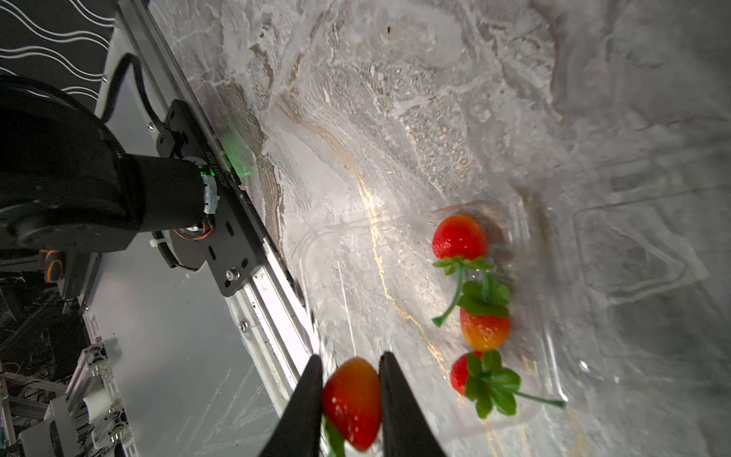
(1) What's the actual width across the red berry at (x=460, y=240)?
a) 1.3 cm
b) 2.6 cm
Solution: b
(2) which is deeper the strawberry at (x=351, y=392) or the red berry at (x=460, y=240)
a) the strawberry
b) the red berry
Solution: b
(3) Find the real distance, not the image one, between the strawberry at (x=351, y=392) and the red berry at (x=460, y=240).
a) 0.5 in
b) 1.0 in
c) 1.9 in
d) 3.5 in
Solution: d
